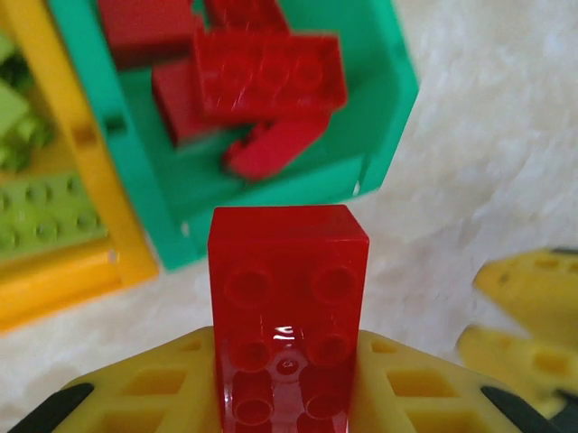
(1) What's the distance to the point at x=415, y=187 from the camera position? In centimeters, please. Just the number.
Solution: 23.9
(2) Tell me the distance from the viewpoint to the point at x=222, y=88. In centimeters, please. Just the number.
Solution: 14.3
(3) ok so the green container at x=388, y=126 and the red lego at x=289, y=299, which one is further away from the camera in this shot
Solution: green container
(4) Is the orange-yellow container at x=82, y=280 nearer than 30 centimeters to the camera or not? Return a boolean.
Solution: True
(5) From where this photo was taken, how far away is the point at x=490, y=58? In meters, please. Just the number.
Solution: 0.257
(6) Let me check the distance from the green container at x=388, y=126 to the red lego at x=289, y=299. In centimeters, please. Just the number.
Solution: 11.1
